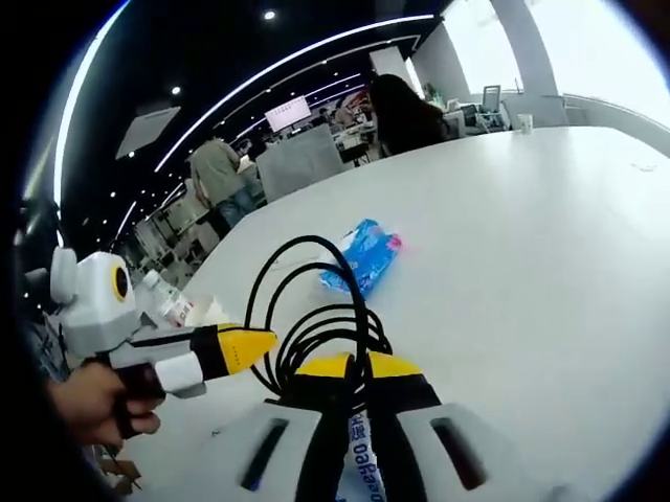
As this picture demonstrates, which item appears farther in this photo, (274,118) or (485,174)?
(274,118)

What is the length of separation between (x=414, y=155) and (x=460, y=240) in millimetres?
631

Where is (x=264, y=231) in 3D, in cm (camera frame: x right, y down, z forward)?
(-31.5, -8.3, 72.8)

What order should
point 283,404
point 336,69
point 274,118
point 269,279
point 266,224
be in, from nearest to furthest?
point 283,404
point 269,279
point 266,224
point 274,118
point 336,69

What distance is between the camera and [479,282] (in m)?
0.24

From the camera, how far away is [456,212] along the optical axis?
0.38 metres

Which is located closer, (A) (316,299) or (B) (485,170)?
(A) (316,299)

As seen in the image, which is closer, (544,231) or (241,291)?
(544,231)

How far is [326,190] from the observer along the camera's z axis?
825mm

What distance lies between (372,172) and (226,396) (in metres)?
0.81

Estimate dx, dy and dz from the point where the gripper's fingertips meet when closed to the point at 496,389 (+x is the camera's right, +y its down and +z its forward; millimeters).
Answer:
(116, 65, 13)

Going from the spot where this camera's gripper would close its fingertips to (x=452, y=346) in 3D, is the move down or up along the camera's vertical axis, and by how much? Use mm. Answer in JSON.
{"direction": "down", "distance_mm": 38}

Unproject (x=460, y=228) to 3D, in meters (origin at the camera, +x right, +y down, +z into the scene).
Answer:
(0.177, -0.045, 0.341)

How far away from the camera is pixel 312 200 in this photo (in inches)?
31.20

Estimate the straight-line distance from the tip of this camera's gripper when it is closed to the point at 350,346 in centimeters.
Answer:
13.2

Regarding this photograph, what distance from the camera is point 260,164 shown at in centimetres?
113.2

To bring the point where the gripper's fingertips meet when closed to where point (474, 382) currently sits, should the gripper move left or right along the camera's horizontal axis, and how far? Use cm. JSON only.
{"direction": "right", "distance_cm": 9.9}

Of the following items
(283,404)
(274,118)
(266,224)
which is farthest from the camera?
(274,118)

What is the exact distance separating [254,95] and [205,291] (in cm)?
544.3

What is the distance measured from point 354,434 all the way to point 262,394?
0.14m

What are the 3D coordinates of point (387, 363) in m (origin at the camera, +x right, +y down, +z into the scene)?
(0.016, 0.052, 0.098)

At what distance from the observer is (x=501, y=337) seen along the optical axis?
0.583 ft

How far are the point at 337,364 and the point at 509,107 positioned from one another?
4.525 ft

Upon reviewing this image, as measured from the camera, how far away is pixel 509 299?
0.673ft

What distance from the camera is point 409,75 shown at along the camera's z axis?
4.11 metres

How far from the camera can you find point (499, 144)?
24.24 inches

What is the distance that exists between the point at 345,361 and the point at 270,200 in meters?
1.24
